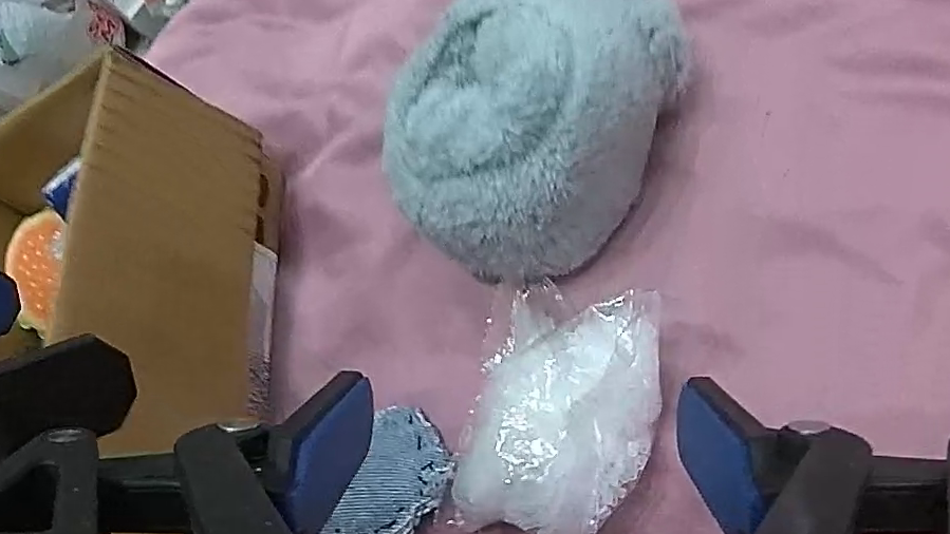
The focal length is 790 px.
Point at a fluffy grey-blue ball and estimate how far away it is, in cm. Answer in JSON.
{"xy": [522, 116], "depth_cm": 20.5}
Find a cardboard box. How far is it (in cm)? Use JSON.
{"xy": [170, 249], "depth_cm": 24.7}
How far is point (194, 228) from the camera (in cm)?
25.8
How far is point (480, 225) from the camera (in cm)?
21.5
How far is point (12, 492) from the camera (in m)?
0.071
